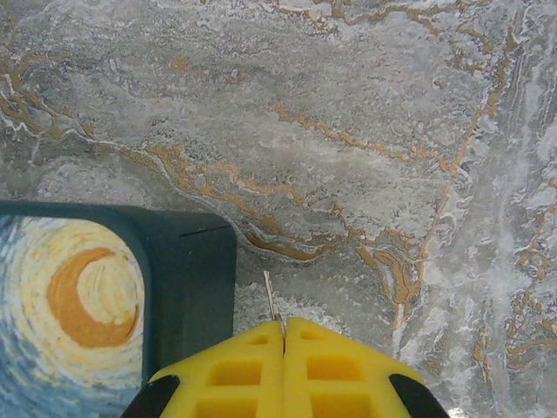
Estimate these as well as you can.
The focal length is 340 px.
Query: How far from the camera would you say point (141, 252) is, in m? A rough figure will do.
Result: 0.06m
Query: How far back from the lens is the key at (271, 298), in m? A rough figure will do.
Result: 0.14m
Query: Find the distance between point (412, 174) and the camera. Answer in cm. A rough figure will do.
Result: 13cm
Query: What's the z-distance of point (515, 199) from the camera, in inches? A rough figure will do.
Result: 5in
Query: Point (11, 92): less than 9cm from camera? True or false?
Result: false
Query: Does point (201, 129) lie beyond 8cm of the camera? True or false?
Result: true
